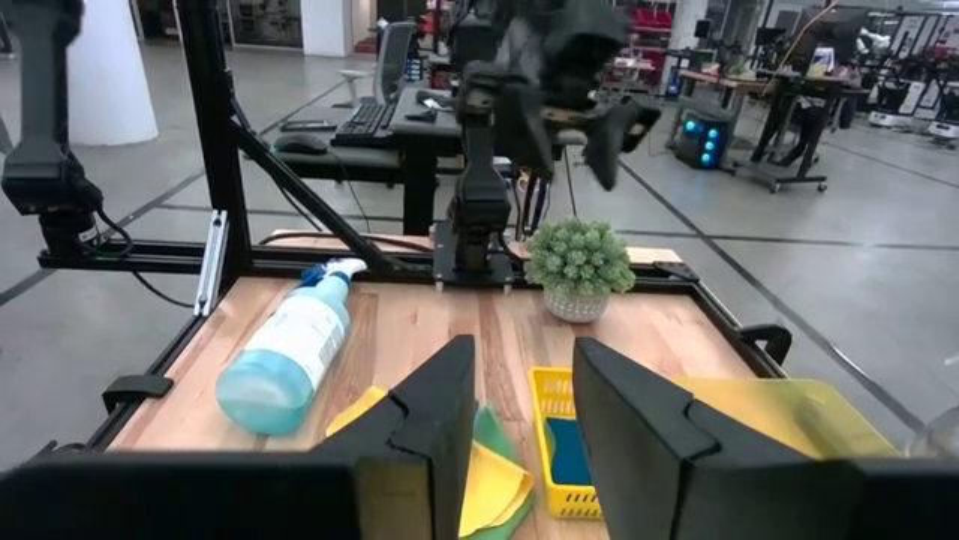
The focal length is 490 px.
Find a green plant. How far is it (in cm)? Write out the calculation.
Position in the image: (577, 264)
Edge pixels: (531, 256), (628, 256)
Apparent size = 628 - 531 = 97 px
Actual size: about 13.2 cm
Depth = focal length * actual size / apparent size = 490 * 13.2 / 97 = 66.7 cm
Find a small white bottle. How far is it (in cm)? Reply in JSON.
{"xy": [267, 383], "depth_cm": 45.6}
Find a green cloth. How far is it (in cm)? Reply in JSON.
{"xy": [487, 429], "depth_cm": 49.8}
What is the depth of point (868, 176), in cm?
503.5
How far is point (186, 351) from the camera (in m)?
0.587
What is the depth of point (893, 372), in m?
2.150
